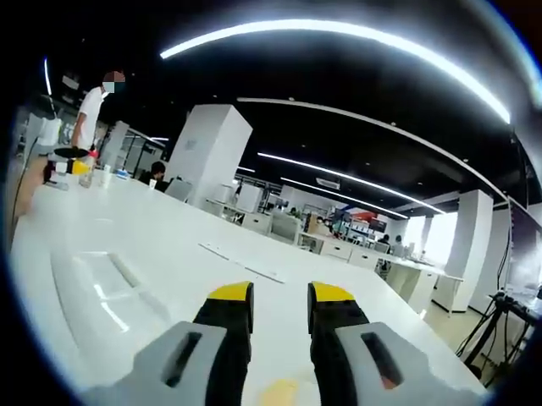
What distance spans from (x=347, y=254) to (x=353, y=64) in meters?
2.530

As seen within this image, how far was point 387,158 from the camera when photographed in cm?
329.9

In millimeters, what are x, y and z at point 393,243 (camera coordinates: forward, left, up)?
(4669, -3487, -1149)

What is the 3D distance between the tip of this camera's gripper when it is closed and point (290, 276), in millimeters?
430

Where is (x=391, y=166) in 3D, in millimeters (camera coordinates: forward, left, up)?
(3484, -2557, 920)

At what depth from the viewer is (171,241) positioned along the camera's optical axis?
17.60 inches

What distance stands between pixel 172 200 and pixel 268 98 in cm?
254.5

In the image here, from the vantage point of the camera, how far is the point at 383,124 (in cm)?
229.5

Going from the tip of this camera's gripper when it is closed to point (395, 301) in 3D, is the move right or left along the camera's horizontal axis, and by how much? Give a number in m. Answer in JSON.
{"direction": "right", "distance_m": 0.392}

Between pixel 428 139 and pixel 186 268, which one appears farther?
pixel 428 139

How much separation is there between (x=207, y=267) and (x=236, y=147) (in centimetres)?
364.5

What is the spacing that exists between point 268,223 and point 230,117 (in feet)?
7.372

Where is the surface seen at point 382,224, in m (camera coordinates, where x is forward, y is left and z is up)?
(4.627, -2.978, -0.542)

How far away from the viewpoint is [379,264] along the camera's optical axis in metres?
3.428

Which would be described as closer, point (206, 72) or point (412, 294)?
point (412, 294)

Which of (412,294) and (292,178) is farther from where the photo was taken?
(292,178)

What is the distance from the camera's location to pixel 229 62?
6.700ft

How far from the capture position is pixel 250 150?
17.233 feet

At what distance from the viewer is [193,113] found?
3.240 m

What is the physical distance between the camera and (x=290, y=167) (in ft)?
16.457

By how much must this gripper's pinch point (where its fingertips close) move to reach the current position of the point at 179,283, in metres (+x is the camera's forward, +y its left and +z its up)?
(0.140, 0.195, -0.087)

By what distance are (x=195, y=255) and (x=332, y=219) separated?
4.679 m

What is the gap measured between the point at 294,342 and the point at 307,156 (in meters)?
4.731

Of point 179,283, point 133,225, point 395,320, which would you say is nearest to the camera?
point 179,283

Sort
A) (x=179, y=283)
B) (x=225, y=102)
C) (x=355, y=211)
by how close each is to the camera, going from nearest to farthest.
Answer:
(x=179, y=283) < (x=225, y=102) < (x=355, y=211)

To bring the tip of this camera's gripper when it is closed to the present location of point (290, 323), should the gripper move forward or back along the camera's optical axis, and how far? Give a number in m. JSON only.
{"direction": "forward", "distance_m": 0.140}

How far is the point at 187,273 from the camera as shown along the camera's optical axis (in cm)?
31.6
